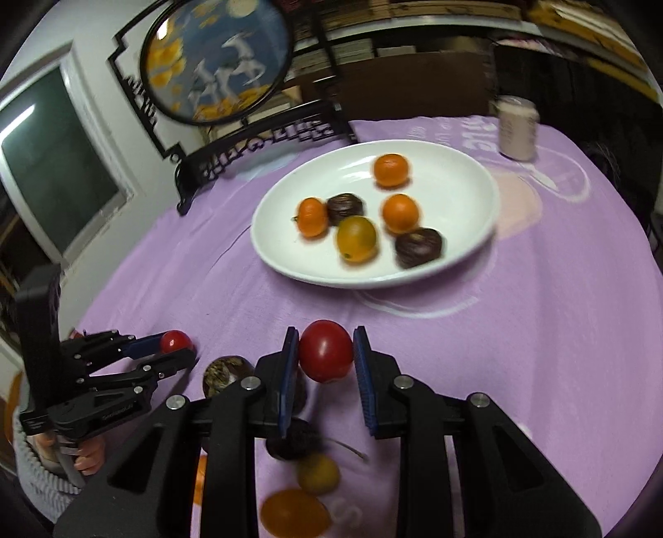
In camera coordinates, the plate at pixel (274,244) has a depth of 0.25 m.
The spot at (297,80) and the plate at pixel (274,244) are 1.10 m apart.
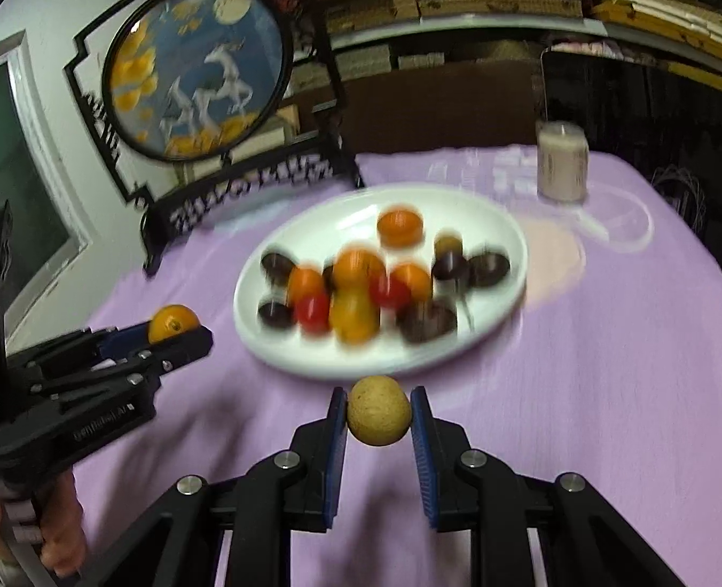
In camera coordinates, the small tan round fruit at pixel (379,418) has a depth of 0.10 m.
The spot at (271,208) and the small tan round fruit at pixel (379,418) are 0.48 m apart.
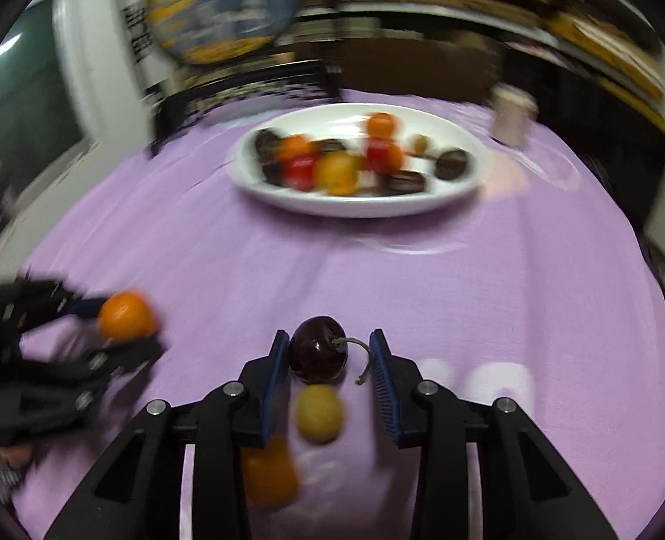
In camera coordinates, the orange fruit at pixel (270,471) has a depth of 0.08 m.
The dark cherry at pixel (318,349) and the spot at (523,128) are 0.40 m apart.
